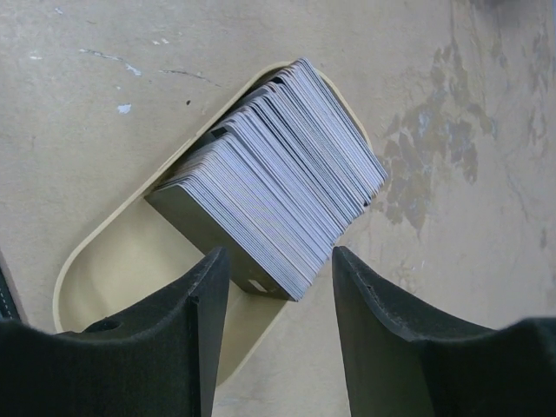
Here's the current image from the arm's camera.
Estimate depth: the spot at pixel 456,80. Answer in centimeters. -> 33.6cm.
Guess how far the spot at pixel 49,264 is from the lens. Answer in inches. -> 7.5in.
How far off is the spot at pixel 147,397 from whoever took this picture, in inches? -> 2.4in.
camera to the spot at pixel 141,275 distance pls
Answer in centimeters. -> 21.1cm.
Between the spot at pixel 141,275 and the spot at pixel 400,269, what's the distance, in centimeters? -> 20.6cm.
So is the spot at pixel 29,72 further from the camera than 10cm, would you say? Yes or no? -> Yes.
